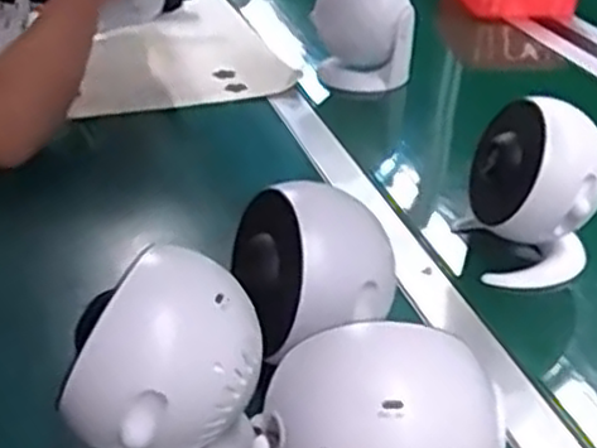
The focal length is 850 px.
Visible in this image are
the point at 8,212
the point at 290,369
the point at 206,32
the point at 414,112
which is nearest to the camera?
the point at 290,369

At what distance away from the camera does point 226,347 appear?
44.3 centimetres

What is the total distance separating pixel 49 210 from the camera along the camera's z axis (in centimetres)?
86.1

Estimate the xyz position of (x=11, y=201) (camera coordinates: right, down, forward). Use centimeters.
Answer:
(-27.4, -2.1, 83.2)

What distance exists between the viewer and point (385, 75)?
1.046 metres

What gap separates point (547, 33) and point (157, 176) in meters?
0.751

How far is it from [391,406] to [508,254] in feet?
1.373

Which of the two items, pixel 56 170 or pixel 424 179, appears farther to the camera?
pixel 424 179

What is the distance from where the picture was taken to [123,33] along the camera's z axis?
1.014 m

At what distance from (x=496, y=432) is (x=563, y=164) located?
0.987 feet

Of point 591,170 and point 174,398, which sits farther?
point 591,170

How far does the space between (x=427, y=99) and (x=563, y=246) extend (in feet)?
3.461

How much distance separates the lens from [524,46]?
4.334 feet

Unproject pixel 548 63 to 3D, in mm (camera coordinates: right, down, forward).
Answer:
(398, -255, 1350)

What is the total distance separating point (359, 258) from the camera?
527mm

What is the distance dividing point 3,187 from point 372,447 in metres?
0.567

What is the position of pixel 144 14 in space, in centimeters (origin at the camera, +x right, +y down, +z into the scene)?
(-17.9, -24.4, 101.4)

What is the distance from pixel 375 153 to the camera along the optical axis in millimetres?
1114

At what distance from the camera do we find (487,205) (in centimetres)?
69.0

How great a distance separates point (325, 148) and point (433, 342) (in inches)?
28.20

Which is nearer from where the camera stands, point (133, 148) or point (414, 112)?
point (133, 148)

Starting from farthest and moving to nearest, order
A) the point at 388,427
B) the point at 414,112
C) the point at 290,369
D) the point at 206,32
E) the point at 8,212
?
the point at 414,112 > the point at 206,32 > the point at 8,212 > the point at 290,369 > the point at 388,427

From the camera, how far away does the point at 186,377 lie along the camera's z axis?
0.431 metres
